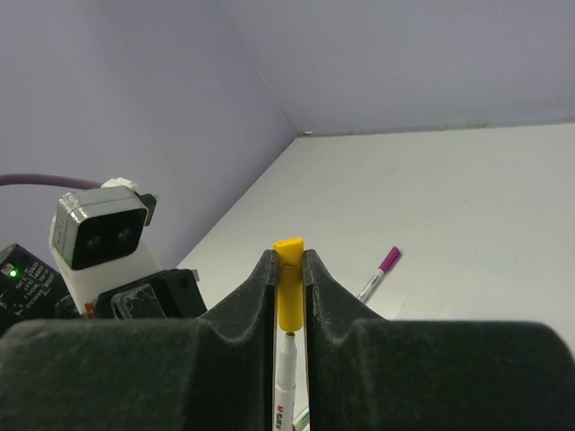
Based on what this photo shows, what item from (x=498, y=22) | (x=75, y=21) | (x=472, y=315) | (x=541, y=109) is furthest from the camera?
(x=75, y=21)

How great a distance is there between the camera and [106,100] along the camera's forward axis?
697mm

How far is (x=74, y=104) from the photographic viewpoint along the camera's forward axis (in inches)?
26.13

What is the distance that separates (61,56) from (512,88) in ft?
2.569

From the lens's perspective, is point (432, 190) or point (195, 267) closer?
point (432, 190)

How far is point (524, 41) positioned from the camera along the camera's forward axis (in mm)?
492

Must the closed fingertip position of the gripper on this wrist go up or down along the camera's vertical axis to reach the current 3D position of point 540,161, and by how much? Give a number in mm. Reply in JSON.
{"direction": "up", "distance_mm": 99}

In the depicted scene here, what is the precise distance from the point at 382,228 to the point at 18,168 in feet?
2.125

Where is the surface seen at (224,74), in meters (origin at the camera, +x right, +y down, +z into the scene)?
(-0.167, -0.350, 0.846)

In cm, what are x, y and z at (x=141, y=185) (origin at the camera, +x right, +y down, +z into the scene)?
(-33.2, -7.6, 76.8)

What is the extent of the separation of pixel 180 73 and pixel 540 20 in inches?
26.13

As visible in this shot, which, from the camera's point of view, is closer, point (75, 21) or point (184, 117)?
point (75, 21)

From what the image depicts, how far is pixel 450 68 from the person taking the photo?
589mm

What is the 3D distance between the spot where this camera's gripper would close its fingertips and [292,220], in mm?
550

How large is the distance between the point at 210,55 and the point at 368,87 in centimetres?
37.6

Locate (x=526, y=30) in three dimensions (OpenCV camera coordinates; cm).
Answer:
(32.1, -26.2, 48.0)

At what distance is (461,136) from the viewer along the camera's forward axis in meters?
0.618

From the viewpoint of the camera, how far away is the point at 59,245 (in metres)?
0.195

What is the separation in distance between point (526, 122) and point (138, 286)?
0.632 m

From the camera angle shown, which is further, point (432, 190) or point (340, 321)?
point (432, 190)

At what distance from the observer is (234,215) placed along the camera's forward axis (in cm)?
84.2

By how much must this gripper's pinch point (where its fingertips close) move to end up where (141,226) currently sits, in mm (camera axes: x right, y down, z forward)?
(-89, -12, 59)

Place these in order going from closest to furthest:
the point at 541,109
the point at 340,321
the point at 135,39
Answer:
the point at 340,321 < the point at 541,109 < the point at 135,39

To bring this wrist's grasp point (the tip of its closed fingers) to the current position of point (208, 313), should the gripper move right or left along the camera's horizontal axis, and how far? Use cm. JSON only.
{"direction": "left", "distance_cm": 1.9}

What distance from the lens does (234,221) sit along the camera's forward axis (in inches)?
32.42

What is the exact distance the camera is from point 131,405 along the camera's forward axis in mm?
30

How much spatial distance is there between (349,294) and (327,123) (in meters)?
0.847
